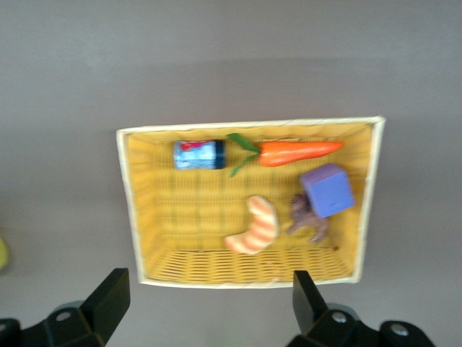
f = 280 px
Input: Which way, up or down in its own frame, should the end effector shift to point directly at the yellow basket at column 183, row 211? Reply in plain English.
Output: In the gripper's own frame, the vertical direction toward the yellow basket at column 183, row 211 is down.
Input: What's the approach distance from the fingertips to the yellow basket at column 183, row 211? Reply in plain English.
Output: The remaining forward travel before the fingers are even with the yellow basket is 34.7 centimeters.
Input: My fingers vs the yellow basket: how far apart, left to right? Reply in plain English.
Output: Seen from the wrist camera, the yellow basket is offset from the fingertips by 7.6 centimeters left.
